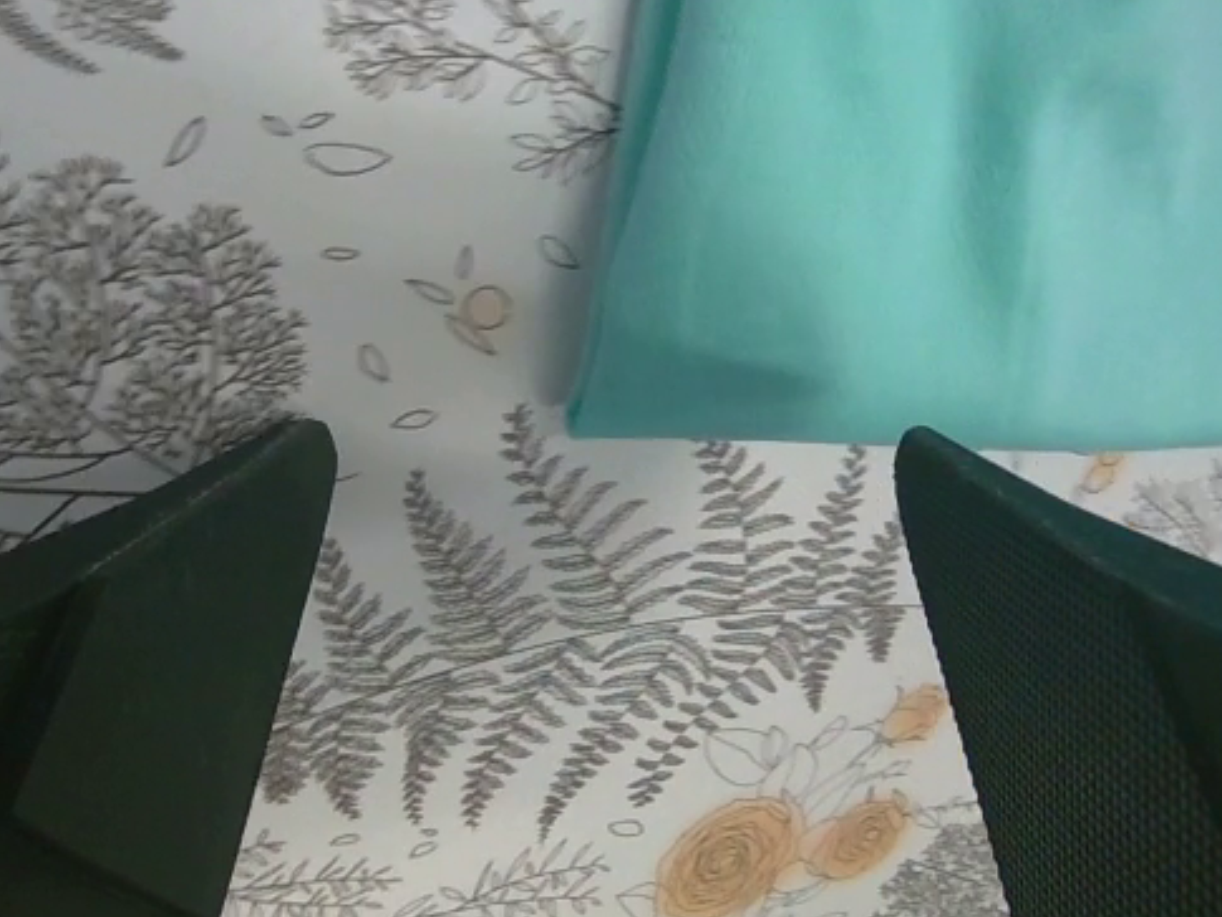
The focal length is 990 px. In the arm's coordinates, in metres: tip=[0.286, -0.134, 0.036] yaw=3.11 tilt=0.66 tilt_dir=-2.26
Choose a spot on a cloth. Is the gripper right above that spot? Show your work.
Cloth: at (1034, 104)
Spot straight below the gripper: (575, 416)
Error right in the image ≈ 0.080 m
Error up in the image ≈ 0.047 m
Image right, in the arm's axes = (cos(yaw), sin(yaw)) = (cos(3.11), sin(3.11)) = (-1.000, 0.032)
Image up, in the arm's axes = (-sin(yaw), cos(yaw)) = (-0.032, -1.000)
Move = error right × image right + error up × image up = 0.080 × (-1.000, 0.032) + 0.047 × (-0.032, -1.000) = (-0.082, -0.044) m
Goal = tip + move = (0.286, -0.134) + (-0.082, -0.044) = (0.204, -0.178) m
Length of the move = √((-0.082)² + (-0.044)²) = 0.093 m
Lined up (within 0.02 m)? 0.093 ≥ 0.02, so no
